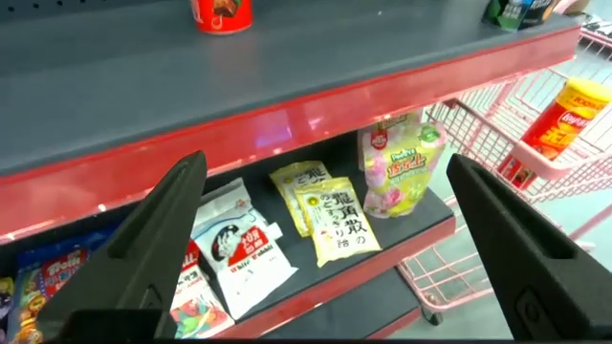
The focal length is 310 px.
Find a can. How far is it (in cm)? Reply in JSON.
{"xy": [222, 15], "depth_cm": 34.2}
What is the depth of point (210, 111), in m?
0.24
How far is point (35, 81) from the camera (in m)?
0.28
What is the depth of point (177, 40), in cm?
34.4
